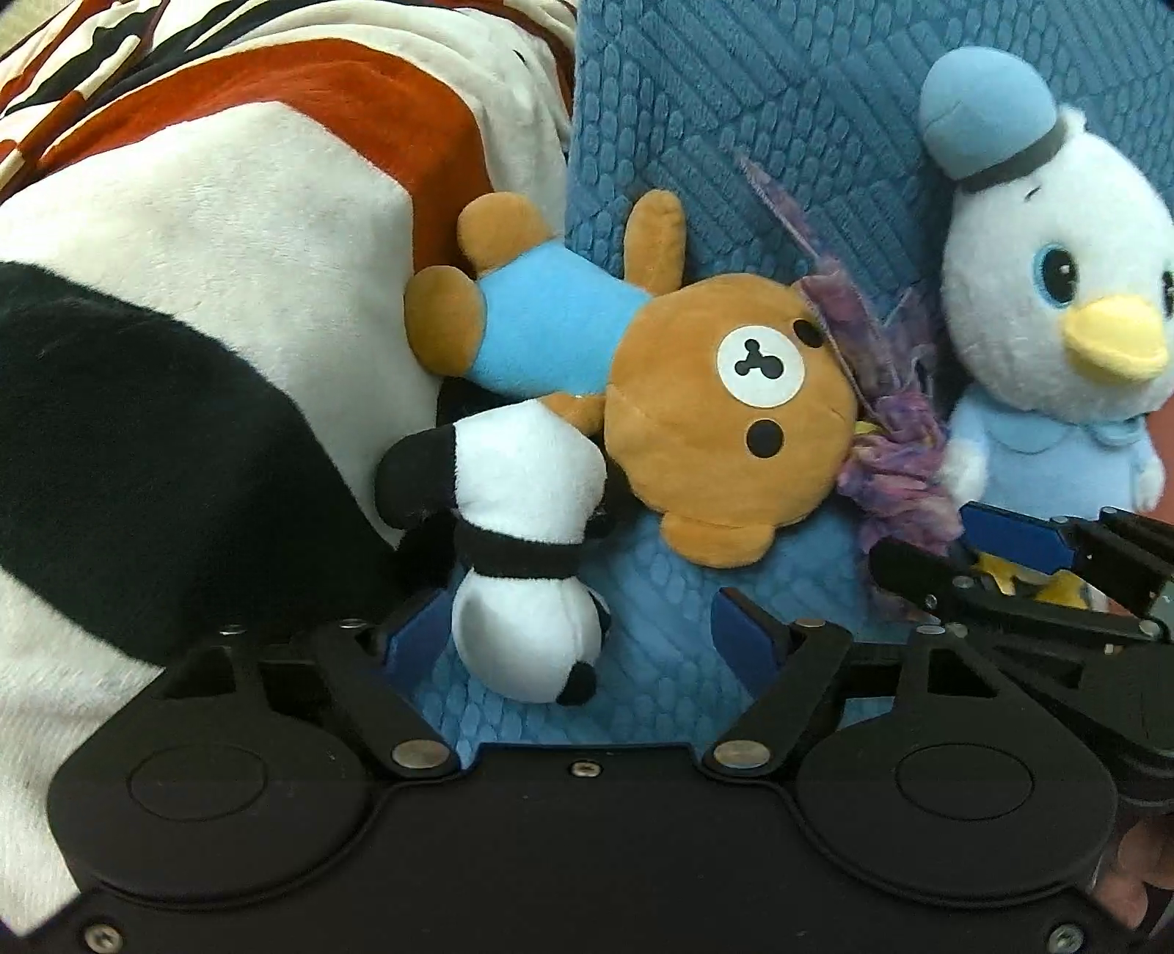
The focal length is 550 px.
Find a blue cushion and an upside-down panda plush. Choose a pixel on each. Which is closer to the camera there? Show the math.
Blue cushion: at (771, 111), depth: about 20.2 cm
Upside-down panda plush: at (525, 558), depth: about 18.0 cm
Depths: 18.0 < 20.2
Closer to the camera: upside-down panda plush
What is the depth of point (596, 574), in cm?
23.7
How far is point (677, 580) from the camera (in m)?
0.235
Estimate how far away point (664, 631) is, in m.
0.221
